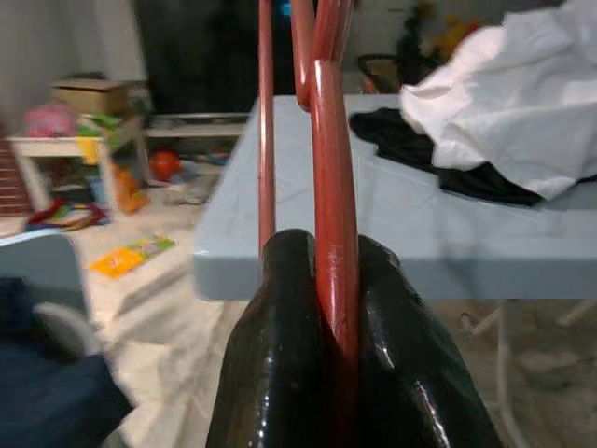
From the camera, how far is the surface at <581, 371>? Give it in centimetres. 108.4 cm
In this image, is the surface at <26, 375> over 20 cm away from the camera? yes
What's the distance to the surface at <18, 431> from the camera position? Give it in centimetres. 30.5 cm
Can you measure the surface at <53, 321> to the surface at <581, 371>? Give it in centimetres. 129.1 cm
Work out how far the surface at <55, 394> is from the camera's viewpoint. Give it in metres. 0.341 m
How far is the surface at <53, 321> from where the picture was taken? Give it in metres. 0.439 m
